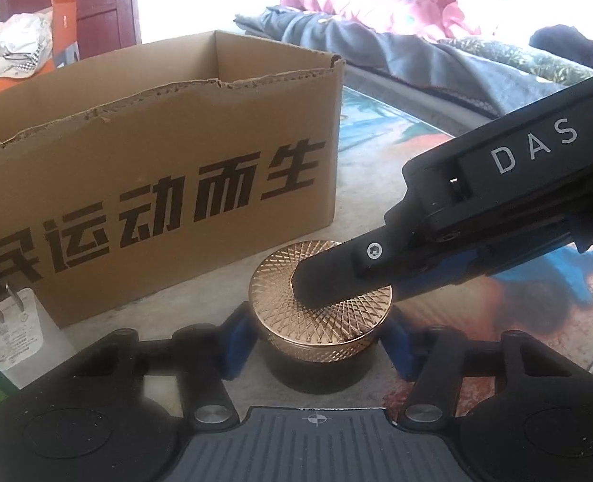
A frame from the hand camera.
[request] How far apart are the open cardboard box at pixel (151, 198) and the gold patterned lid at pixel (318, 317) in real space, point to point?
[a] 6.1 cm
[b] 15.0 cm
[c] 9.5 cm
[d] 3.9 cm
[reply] [c] 9.5 cm
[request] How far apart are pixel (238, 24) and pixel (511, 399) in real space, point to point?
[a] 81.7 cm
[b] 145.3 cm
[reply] [b] 145.3 cm
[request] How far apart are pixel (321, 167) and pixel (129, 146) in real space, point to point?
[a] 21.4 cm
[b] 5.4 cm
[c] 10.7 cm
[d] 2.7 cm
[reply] [c] 10.7 cm
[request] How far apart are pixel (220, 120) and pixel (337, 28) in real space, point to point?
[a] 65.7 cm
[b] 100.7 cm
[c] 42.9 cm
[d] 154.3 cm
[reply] [a] 65.7 cm
